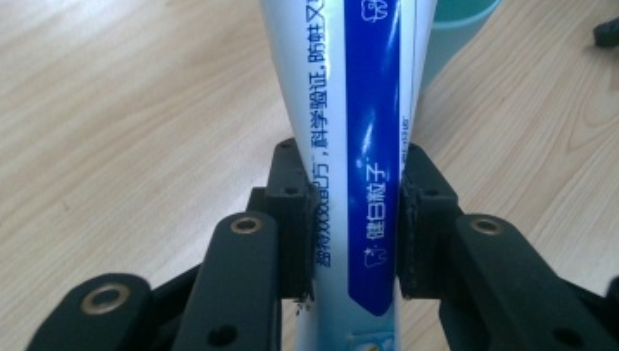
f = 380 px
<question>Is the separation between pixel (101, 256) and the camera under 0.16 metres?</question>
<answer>no</answer>
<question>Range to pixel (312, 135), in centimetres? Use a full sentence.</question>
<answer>Measured from the camera, pixel (312, 135) is 8.4 centimetres away.</answer>
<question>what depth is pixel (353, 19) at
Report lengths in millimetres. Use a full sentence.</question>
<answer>The distance between the lens and pixel (353, 19) is 78 millimetres.</answer>
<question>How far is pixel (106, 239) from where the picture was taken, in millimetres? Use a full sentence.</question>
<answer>Looking through the camera, pixel (106, 239) is about 223 millimetres away.</answer>
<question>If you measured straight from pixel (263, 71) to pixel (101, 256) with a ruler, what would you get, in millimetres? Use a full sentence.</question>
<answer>The Euclidean distance from pixel (263, 71) to pixel (101, 256) measures 157 millimetres.</answer>
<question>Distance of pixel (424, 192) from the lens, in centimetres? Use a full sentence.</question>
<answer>The range from the camera to pixel (424, 192) is 8.1 centimetres.</answer>
